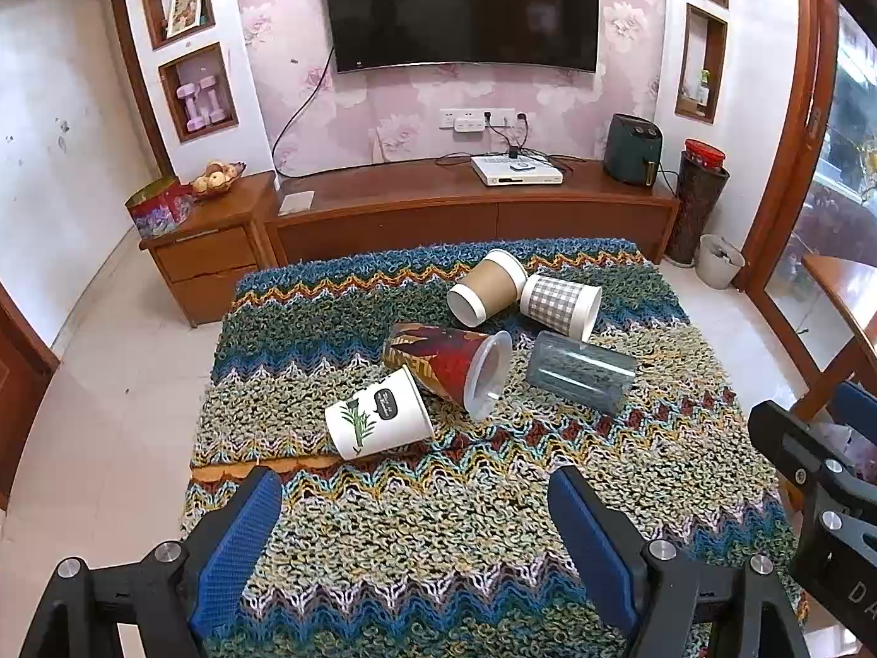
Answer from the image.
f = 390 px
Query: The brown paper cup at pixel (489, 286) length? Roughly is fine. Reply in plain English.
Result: It measures roughly 102 mm.
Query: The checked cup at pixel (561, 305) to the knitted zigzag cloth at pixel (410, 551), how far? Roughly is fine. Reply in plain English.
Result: Somewhere around 300 mm.
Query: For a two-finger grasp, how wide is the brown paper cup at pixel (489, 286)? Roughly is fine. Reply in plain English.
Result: About 60 mm across.
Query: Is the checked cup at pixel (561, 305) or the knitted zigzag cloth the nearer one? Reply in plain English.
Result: The knitted zigzag cloth is nearer the lens.
